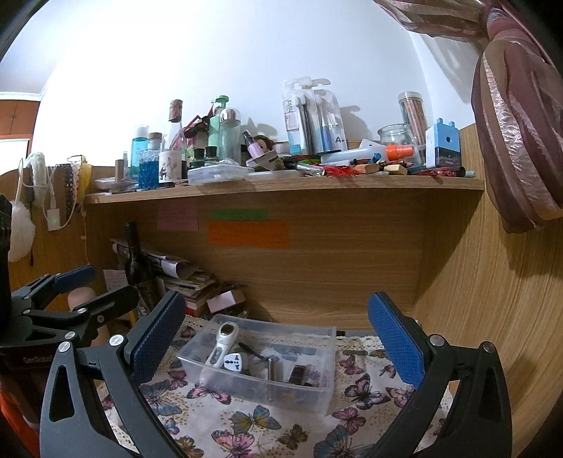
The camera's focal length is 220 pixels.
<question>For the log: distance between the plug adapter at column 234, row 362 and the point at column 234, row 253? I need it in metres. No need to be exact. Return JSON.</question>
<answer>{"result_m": 0.27}</answer>
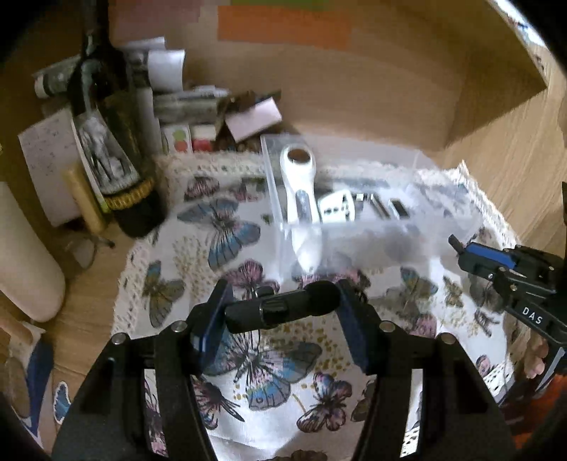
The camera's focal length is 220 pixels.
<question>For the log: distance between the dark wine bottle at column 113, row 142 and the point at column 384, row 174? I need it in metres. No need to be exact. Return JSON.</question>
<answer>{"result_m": 0.40}</answer>
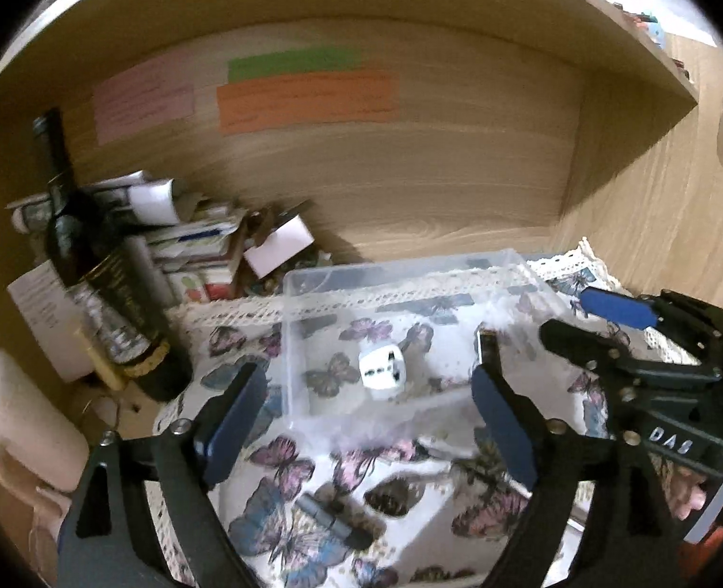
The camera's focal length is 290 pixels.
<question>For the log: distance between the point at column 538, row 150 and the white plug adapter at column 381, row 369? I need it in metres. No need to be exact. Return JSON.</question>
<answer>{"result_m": 0.39}</answer>
